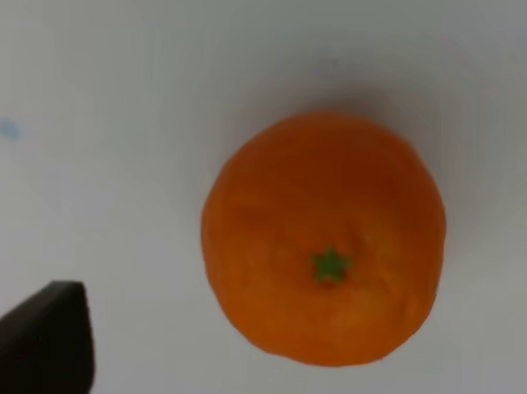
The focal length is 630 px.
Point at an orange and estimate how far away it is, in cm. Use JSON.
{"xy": [323, 216], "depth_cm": 16.5}
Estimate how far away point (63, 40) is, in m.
0.208
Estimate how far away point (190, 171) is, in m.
0.219
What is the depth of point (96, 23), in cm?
20.8
